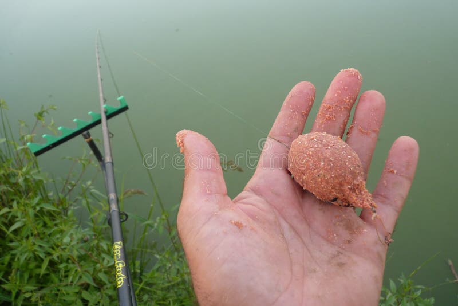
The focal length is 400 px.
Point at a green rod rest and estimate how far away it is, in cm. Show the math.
Position in the image: (77, 130)
Opposite edges: (31, 150), (126, 102)
Span in the image = √((126 - 31)² + (150 - 102)²) = 106 px
Physical span ≈ 27.0 cm
Distance = focal length · physical span / span in the image = 400 · 27.0 / 106 = 101.9 cm
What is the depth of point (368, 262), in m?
0.767
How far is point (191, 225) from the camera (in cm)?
72.7
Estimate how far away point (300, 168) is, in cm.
82.2
